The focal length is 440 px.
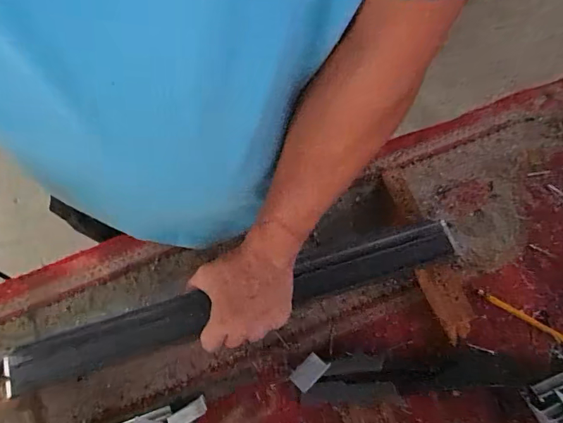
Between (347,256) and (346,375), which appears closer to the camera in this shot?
(346,375)

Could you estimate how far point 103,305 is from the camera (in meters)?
0.519

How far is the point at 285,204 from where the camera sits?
39.2cm

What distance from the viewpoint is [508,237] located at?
1.912 ft

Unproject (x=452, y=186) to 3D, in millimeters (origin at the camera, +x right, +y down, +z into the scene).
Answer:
(236, -31, 616)

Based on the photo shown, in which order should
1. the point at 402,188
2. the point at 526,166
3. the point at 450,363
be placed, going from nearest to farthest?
the point at 450,363 → the point at 402,188 → the point at 526,166

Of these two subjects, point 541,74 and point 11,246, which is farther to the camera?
point 11,246

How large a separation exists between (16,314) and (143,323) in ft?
0.498

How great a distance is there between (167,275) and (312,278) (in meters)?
0.181

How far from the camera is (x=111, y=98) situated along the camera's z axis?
26.5 centimetres

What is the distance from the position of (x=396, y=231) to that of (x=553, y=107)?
34.8 cm

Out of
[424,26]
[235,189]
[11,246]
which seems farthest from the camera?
[11,246]

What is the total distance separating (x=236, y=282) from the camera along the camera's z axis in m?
0.443

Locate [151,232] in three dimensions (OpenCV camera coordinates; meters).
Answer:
(-0.132, 0.023, 0.438)

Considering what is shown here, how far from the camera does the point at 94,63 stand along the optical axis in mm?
244

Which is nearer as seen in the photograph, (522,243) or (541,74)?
(522,243)

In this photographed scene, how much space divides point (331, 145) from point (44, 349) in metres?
0.414

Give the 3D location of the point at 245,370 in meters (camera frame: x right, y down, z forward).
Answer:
(-0.043, 0.189, 0.494)

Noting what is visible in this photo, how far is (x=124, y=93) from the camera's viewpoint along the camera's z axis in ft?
0.868

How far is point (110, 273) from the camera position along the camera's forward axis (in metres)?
0.534

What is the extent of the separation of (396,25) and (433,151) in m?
0.397

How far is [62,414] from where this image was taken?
18.09 inches

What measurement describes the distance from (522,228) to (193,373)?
0.463 meters
